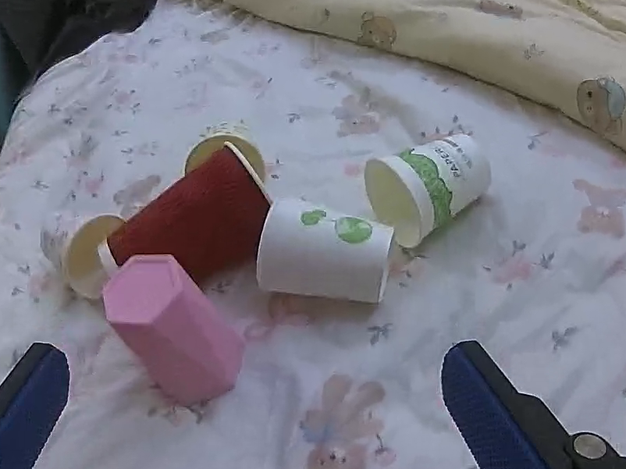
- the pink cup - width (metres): 0.053
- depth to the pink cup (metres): 0.250
